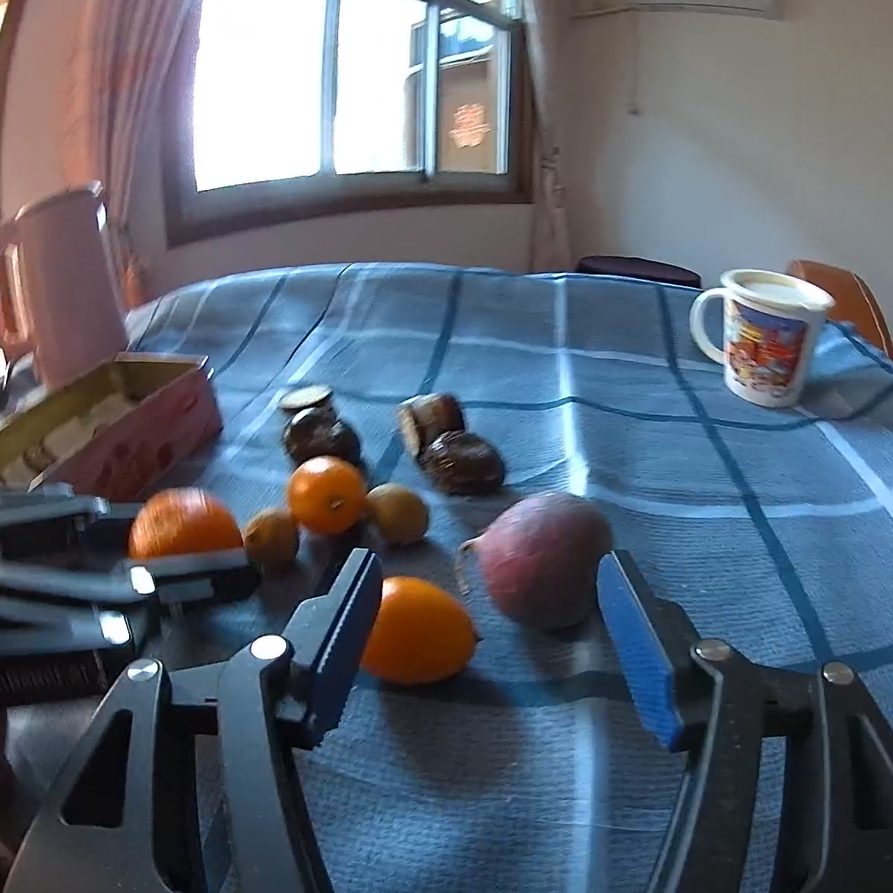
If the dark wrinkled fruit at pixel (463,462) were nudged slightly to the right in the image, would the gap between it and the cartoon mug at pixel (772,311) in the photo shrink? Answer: Yes
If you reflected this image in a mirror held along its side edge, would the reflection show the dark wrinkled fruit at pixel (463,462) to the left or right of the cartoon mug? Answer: Right
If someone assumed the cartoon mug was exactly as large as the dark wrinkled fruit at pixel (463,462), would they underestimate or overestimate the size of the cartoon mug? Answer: Underestimate
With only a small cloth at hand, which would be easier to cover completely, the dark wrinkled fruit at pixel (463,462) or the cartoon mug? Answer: The dark wrinkled fruit
